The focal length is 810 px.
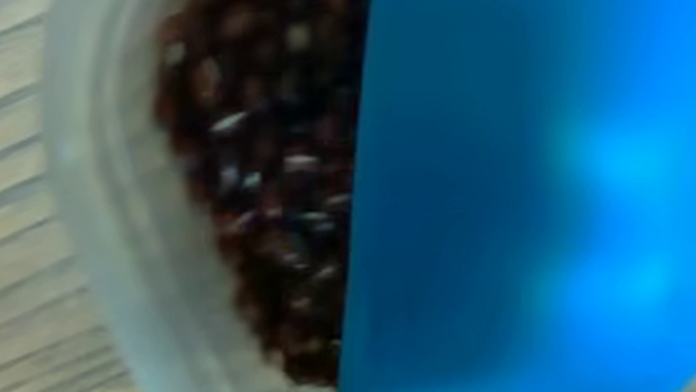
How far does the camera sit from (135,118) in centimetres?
17.5

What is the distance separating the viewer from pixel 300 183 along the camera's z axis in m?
0.138

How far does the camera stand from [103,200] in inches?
7.03

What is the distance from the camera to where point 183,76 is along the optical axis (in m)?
0.134

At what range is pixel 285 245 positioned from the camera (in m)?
0.140

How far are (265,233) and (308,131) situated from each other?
0.063 ft

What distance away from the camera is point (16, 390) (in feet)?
0.616

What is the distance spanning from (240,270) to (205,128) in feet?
0.084

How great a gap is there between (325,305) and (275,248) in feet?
0.045

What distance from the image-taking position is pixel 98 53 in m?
0.171

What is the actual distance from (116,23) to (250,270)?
6.5 centimetres

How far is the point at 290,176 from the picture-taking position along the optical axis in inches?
5.42

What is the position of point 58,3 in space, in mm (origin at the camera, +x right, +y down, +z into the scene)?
(-60, -40, 168)

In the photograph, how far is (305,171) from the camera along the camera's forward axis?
0.452 ft

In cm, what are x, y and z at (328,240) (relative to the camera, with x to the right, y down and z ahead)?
(-0.3, 0.8, 14.0)

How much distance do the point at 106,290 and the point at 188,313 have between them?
0.063ft

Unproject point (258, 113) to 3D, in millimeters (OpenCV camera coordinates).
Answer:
(-15, -14, 135)
